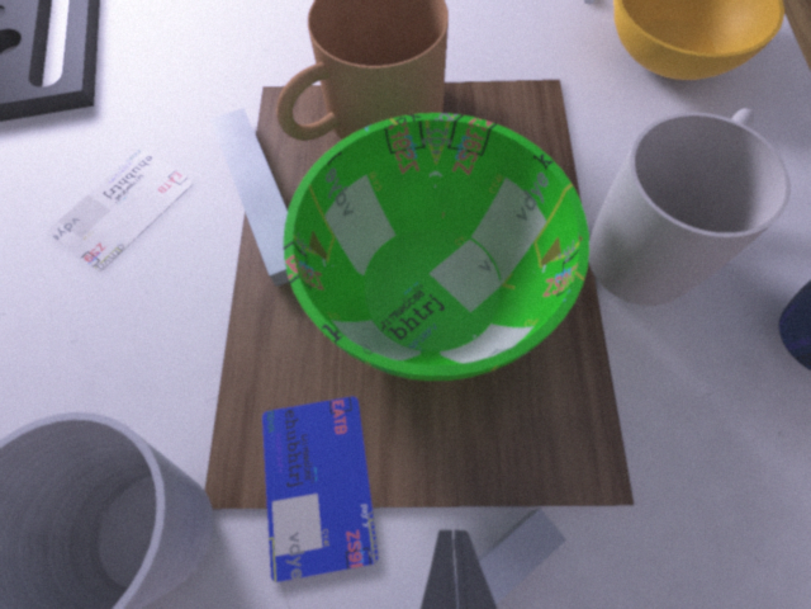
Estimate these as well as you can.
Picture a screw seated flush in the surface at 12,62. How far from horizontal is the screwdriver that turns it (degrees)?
90
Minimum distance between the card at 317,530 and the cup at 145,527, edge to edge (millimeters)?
28
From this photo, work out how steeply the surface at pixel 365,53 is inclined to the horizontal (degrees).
89
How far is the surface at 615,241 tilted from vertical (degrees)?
2
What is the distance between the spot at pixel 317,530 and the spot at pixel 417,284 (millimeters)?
148
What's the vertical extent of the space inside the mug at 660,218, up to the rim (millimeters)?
81
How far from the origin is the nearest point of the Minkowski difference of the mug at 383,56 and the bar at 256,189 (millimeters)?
23
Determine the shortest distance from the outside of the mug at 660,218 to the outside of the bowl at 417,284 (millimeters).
21
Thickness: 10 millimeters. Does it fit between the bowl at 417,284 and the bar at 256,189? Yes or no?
yes
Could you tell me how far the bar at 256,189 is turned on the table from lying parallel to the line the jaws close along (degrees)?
64
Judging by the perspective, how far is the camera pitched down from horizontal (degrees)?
66
